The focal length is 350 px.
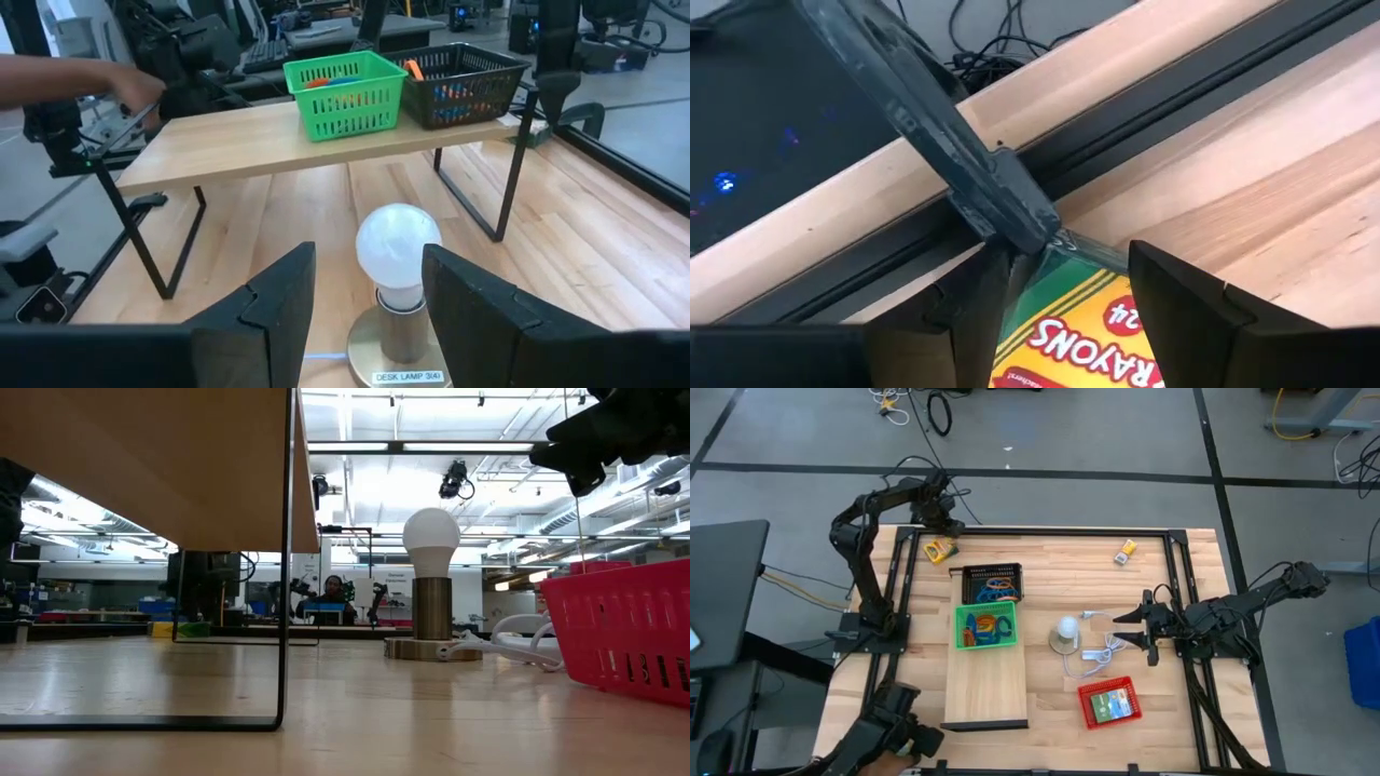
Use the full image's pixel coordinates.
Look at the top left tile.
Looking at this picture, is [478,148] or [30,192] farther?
[30,192]

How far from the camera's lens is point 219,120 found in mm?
460

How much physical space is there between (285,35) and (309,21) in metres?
0.169

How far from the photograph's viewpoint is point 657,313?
310mm

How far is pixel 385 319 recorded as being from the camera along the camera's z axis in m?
0.265

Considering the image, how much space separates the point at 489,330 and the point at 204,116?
482 millimetres

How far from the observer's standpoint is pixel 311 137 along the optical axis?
0.353 meters

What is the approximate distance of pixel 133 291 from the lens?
0.411 metres

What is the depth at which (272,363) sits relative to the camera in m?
0.062

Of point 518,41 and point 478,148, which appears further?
point 518,41

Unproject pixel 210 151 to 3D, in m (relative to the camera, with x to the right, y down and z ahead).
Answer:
(-0.139, -0.047, 0.369)

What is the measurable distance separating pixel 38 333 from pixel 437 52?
0.487 metres

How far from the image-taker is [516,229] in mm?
429

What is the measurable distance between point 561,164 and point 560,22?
0.220m

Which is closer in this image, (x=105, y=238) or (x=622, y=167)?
(x=622, y=167)

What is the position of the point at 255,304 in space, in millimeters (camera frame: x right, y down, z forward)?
(-16, 20, 66)

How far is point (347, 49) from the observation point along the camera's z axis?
39.96 inches
